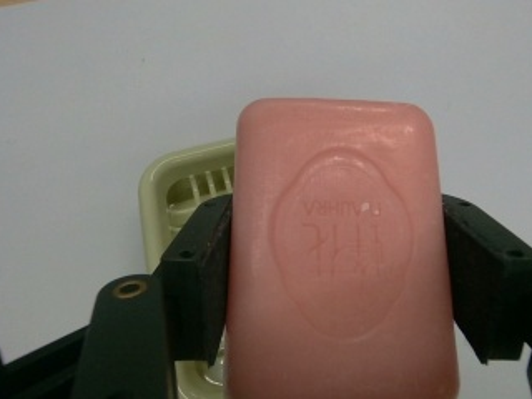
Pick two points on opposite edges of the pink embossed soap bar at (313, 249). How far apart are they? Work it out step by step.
Actual span ≈ 4.4 cm
Edges: (231, 249), (444, 249)
Span in pixels = 444 - 231 = 213 px
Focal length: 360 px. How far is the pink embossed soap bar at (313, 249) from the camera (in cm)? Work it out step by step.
Depth = focal length · actual span / span in pixels = 360 · 4.4 / 213 = 7.4 cm
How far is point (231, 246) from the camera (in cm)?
7.6
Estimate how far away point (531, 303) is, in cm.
6.6
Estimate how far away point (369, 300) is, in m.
0.069
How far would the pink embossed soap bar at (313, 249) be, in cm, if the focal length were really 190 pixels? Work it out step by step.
Depth = focal length · actual span / span in pixels = 190 · 4.4 / 213 = 3.9 cm
